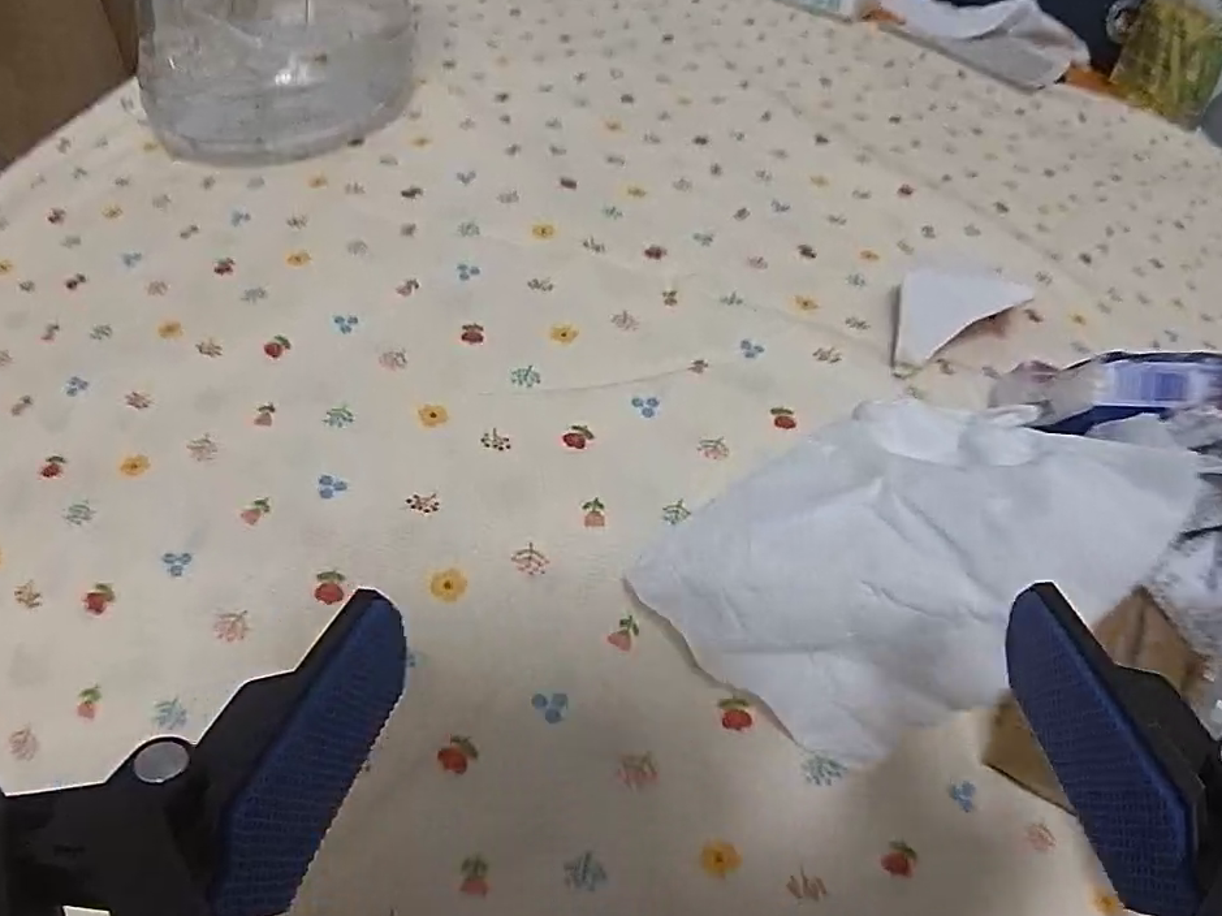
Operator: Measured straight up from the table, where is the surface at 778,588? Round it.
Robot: Its height is 0.02 metres.
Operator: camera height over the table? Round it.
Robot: It's 0.15 metres up.
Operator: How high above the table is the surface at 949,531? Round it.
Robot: Its height is 0.04 metres.
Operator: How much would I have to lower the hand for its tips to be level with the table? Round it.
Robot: The drop is 0.04 metres.
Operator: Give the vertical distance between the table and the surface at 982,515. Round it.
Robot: It's 0.04 metres up.
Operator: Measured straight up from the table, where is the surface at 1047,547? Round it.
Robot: It's 0.04 metres up.
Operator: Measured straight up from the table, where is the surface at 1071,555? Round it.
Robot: It's 0.04 metres up.
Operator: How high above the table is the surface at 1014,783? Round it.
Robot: It's 0.00 metres up.
